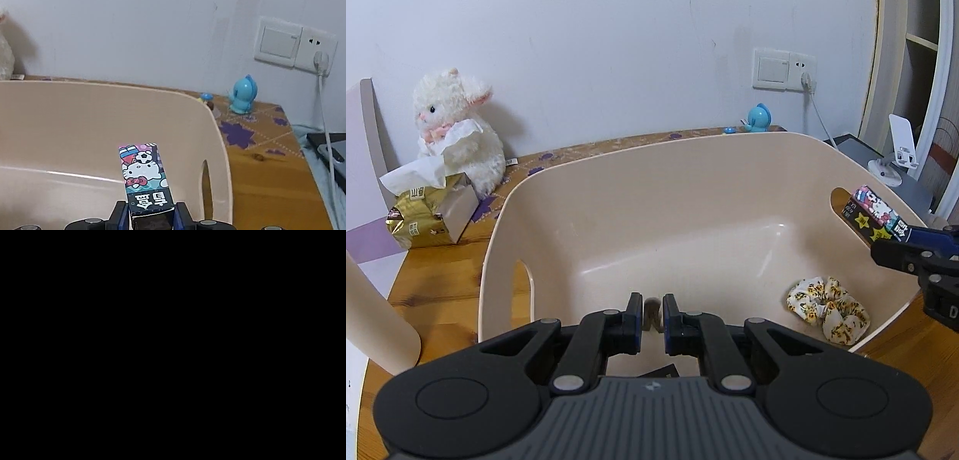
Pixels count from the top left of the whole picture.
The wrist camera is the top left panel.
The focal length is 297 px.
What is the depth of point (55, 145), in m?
0.335
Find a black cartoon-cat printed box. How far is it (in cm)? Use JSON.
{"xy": [144, 176], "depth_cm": 14.9}
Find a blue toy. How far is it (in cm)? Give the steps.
Location: (242, 98)
Edges: (230, 90), (255, 98)
Span in the image = √((255 − 230)² + (98 − 90)²) = 26 px
Actual span ≈ 4.8 cm
Depth = focal length × actual span / span in the image = 297 × 4.8 / 26 = 54.8 cm
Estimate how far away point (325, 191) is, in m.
0.448
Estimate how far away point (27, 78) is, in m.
0.623
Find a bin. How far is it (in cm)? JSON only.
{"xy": [75, 88], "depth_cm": 29.9}
